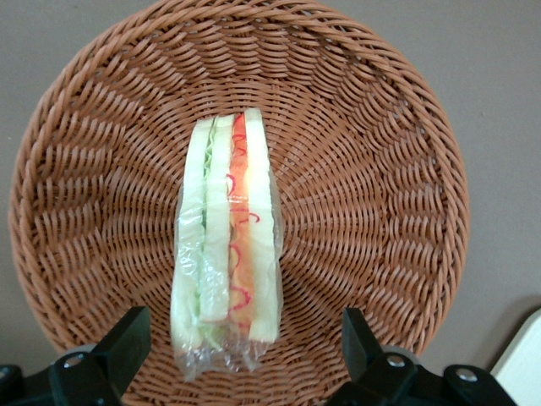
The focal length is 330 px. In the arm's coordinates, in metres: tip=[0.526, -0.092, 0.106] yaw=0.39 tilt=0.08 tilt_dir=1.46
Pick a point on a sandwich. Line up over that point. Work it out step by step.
Sandwich: pixel (226, 245)
Where the gripper would land: (248, 312)
Gap right in the image ≈ -0.010 m
Gap up in the image ≈ 0.034 m
Image right, in the arm's axes = (cos(yaw), sin(yaw)) = (cos(0.39), sin(0.39)) = (0.925, 0.380)
Image up, in the arm's axes = (-sin(yaw), cos(yaw)) = (-0.380, 0.925)
Move = gap right · image right + gap up · image up = -0.010 · (0.925, 0.380) + 0.034 · (-0.380, 0.925) = (-0.022, 0.028) m
Target = tip + move = (0.526, -0.092) + (-0.022, 0.028) = (0.504, -0.064) m
Length of the move = √((-0.022)² + 0.028²) = 0.036 m
Already lined up (within 0.02 m)? 0.036 ≥ 0.02, so no
